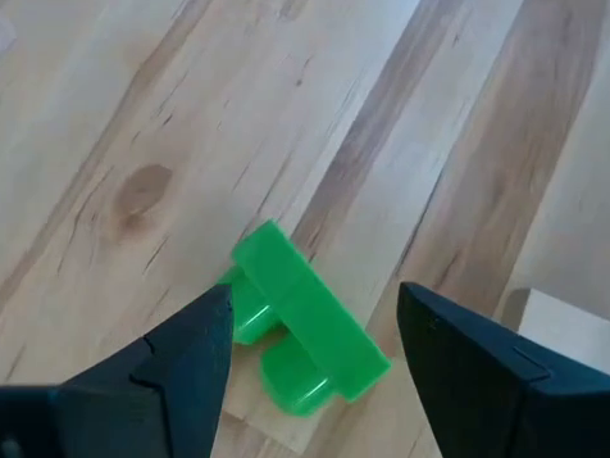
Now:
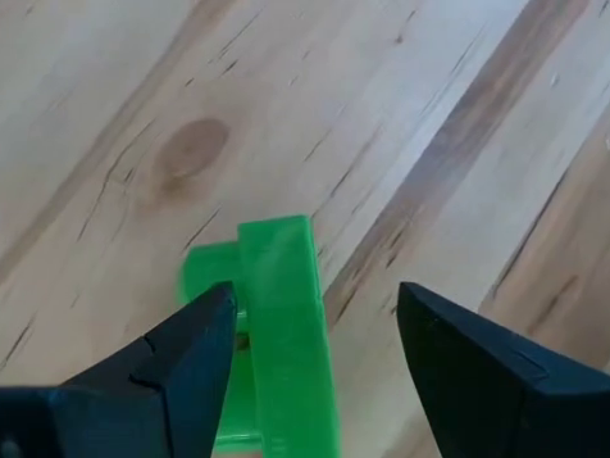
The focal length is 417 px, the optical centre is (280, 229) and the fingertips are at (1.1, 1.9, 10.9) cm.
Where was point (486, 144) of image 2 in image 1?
[377, 156]
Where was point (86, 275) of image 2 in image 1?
[66, 302]
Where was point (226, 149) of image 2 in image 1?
[171, 186]
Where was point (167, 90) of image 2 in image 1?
[118, 146]
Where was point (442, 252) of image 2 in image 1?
[352, 244]
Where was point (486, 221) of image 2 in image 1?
[384, 216]
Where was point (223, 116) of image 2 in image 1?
[165, 161]
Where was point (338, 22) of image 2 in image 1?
[250, 75]
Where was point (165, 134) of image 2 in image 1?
[119, 181]
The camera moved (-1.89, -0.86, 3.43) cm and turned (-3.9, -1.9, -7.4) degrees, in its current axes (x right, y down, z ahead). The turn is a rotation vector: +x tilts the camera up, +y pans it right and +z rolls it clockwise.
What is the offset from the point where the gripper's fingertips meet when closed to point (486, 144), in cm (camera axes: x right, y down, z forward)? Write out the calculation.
Match in image 1: (377, 156)
Lens distortion: small
With the camera's turn undone = (377, 156) rotated by (3.9, 1.9, 7.4) degrees = (404, 140)
Parallax in x = 404 − 486 = -82 px
Pixels from centre = 404 − 280 = 124 px
Depth = (focal length × move right − pixels from centre × move ahead) ÷ parallax = (417 × (-1.89) − 124 × 3.43) ÷ (-82) = (-788.13 − 425.32) ÷ (-82) = -1213.45 ÷ (-82) = 14.8 cm
Right of the camera = (x − centre x) × depth ÷ focal length = (486 − 280) × 14.8 ÷ 417 = 7.3 cm
Down from the camera = (y − centre y) × depth ÷ focal length = (144 − 229) × 14.8 ÷ 417 = -3.0 cm
Offset = (right, down, depth) − fingertips = (7.3, -3.0, 14.8) − (1.1, 1.9, 10.9) = (6.2, -4.9, 3.9) cm
Between the fingers? no
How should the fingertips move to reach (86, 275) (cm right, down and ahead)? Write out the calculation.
Match in image 1: (66, 302)
Lens distortion: small
With the camera's turn undone = (66, 302) rotated by (3.9, 1.9, 7.4) degrees = (79, 246)
Parallax in y = 246 − 275 = -29 px
Pixels from centre = 246 − 229 = 17 px
Depth = (focal length × move down − pixels from centre × move ahead) ÷ parallax = (417 × (-0.86) − 17 × 3.43) ÷ (-29) = (-358.62 − 58.31) ÷ (-29) = -416.93 ÷ (-29) = 14.4 cm
Right of the camera = (x − centre x) × depth ÷ focal length = (86 − 280) × 14.4 ÷ 417 = -6.7 cm
Down from the camera = (y − centre y) × depth ÷ focal length = (275 − 229) × 14.4 ÷ 417 = 1.6 cm
Offset = (right, down, depth) − fingertips = (-6.7, 1.6, 14.4) − (1.1, 1.9, 10.9) = (-7.8, -0.3, 3.5) cm
Between the fingers? no
